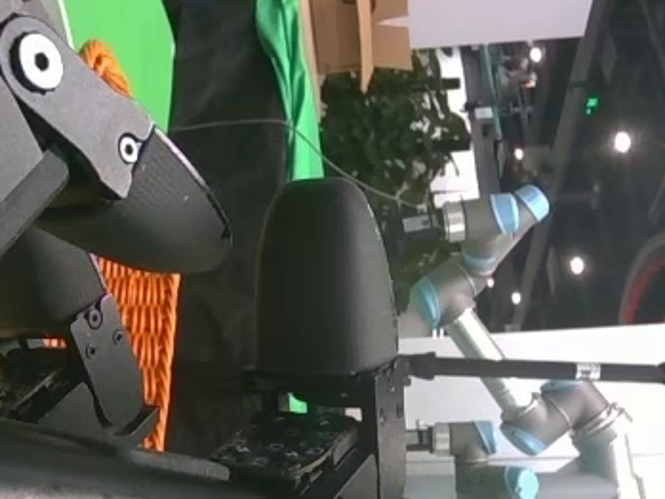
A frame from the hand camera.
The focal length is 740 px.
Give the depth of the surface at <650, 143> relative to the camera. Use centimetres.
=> Around 482.4 cm.
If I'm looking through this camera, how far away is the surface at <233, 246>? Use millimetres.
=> Around 1047 mm.
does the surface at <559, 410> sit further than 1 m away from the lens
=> Yes.
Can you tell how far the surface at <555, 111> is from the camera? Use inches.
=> Around 220.7 in.
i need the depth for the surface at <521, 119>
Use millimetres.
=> Around 5599 mm.
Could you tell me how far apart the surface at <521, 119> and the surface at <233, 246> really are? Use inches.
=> Around 192.3 in.
